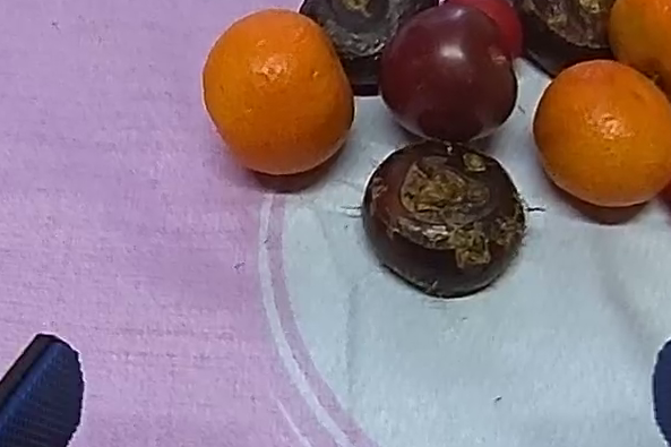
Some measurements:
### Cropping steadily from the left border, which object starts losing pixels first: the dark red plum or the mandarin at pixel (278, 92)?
The mandarin.

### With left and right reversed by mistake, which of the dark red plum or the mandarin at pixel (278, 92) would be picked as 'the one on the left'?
The dark red plum.

